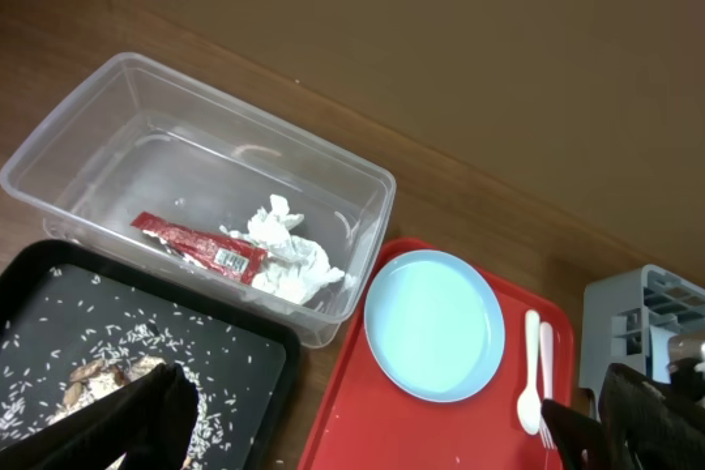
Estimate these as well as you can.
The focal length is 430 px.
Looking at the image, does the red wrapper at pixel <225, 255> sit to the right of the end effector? no
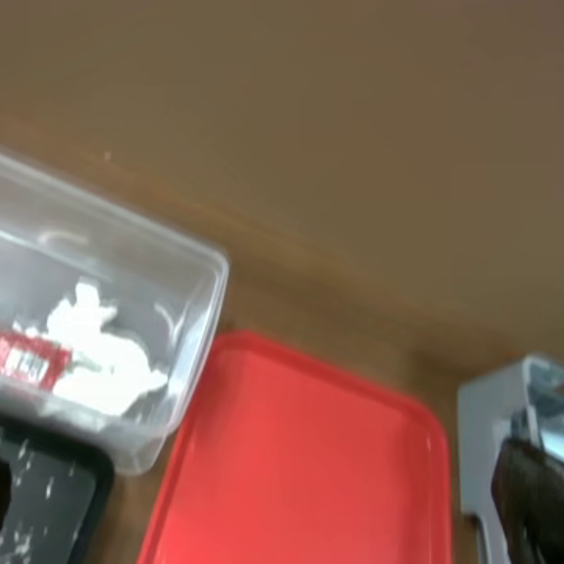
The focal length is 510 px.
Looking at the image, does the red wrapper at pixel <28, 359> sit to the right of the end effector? no
